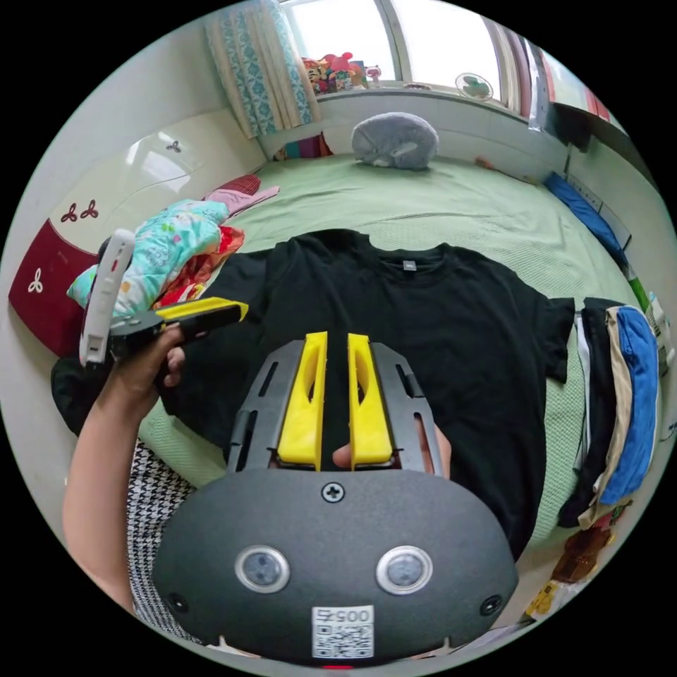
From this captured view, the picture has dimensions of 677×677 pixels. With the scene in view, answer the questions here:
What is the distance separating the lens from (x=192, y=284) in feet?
1.502

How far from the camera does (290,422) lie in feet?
0.226

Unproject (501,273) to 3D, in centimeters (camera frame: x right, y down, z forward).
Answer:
(33.5, -14.2, 31.2)

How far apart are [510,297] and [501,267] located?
82 millimetres

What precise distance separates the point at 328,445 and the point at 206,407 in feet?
0.678

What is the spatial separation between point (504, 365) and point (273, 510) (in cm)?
34.3

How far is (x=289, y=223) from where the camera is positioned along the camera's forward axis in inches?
21.86

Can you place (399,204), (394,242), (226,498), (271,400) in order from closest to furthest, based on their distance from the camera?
(226,498)
(271,400)
(394,242)
(399,204)

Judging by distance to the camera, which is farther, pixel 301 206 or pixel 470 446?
pixel 301 206

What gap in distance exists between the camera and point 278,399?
76mm

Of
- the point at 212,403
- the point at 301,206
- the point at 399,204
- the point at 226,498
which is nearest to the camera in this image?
the point at 226,498

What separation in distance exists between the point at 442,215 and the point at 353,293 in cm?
41.4

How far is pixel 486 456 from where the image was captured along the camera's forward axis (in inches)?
7.83

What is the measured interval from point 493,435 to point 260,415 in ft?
0.999

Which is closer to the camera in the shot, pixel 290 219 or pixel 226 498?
pixel 226 498

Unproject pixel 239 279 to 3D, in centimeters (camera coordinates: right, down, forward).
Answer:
(-21.2, -13.1, 37.2)

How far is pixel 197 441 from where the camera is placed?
0.282 m

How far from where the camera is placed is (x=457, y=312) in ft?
0.994

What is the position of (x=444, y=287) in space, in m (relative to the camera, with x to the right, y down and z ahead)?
(0.194, -0.101, 0.327)

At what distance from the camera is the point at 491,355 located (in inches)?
10.14

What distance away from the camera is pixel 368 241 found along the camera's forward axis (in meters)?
0.377

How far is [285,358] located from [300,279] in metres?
0.269

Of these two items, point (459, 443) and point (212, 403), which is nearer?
point (459, 443)
